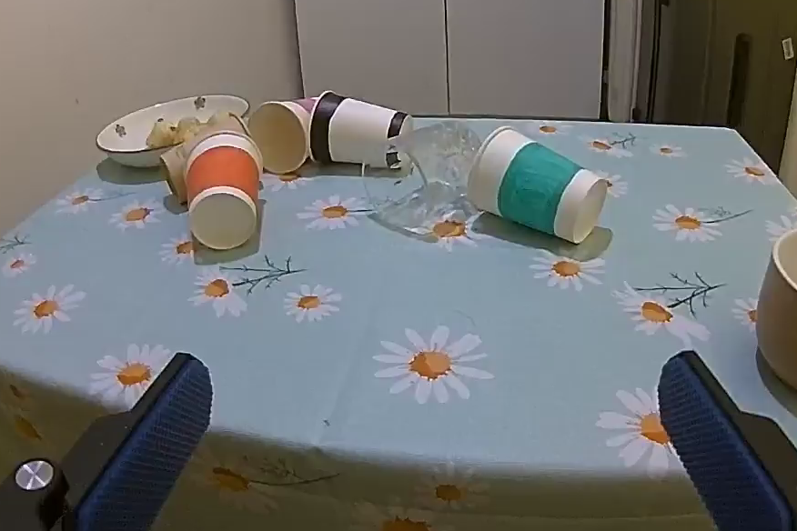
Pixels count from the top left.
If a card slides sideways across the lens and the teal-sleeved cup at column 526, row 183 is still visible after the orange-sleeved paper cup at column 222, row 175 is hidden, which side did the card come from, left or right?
Left.

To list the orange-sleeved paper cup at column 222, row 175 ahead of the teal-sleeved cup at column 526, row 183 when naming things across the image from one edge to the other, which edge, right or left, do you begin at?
Left.

